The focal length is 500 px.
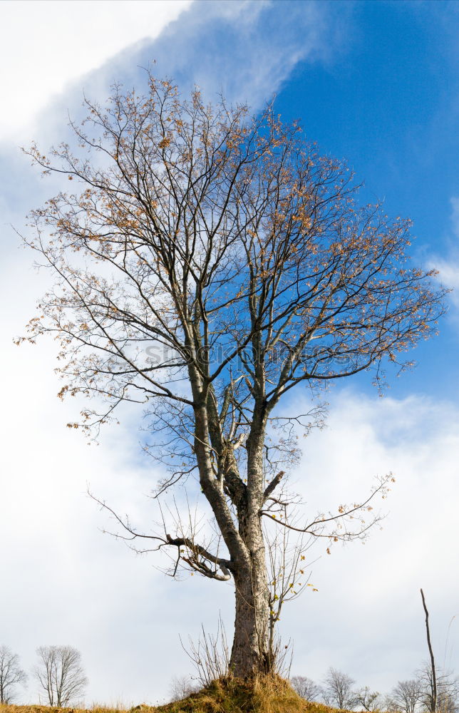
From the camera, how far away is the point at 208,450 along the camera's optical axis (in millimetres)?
6941

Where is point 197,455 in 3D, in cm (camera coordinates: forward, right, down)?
(693, -44, 137)

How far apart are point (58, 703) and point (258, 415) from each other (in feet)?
15.8

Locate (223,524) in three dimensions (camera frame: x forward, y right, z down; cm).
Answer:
(660, -8, 223)

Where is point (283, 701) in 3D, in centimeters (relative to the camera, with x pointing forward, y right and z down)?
(550, 60, 382)

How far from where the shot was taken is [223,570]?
21.2 feet

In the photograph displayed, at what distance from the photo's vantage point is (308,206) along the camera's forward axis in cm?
791

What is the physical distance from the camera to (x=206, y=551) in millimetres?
6566

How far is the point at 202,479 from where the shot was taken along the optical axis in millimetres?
6793

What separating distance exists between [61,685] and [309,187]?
30.0 m

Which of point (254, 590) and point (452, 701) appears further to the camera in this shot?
point (452, 701)

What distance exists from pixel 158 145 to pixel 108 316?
2.68 m

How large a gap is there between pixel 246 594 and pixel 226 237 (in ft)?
16.5

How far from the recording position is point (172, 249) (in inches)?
294

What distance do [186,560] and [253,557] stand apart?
0.89 metres

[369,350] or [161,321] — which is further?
[369,350]

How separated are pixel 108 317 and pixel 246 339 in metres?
2.26

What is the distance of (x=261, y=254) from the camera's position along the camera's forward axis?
780 centimetres

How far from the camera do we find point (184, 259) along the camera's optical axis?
24.1ft

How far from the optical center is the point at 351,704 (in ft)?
22.1
